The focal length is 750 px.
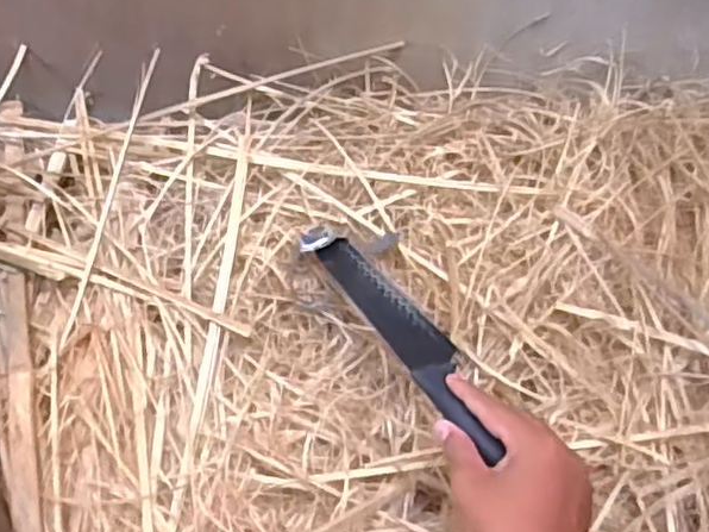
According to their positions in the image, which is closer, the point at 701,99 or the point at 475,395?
the point at 475,395

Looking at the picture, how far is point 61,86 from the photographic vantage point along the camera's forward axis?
33.91 inches

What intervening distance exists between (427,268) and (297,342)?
0.466 feet

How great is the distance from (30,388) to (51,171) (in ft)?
0.911

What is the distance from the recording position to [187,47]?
798 millimetres

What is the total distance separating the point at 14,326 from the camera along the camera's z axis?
69.2 centimetres

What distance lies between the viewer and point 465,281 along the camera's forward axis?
2.312 feet

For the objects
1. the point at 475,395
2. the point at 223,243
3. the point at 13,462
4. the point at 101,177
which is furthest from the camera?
the point at 101,177

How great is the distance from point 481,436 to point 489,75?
41.5 centimetres

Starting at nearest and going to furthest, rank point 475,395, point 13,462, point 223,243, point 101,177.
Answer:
point 475,395 < point 13,462 < point 223,243 < point 101,177

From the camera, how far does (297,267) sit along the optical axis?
28.24 inches

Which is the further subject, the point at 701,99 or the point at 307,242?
the point at 701,99

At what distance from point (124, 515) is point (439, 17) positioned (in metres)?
0.555

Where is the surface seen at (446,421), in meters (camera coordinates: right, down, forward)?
(0.064, 0.111, 0.556)

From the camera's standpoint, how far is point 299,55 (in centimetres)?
80.0

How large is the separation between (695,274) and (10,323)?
64.1 cm

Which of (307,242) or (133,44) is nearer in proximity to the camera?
(307,242)

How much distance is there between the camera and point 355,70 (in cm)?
81.0

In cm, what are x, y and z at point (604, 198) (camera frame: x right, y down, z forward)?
(22.6, -6.4, 71.6)

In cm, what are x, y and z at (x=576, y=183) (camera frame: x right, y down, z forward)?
(20.1, -7.7, 71.7)

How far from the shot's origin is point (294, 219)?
0.721m

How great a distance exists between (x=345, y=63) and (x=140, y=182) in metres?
0.258

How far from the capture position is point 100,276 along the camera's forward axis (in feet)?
2.348
